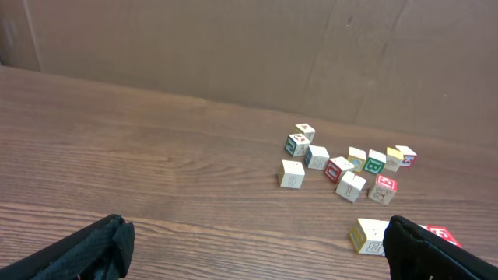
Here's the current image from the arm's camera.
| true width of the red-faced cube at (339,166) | 4.2 centimeters |
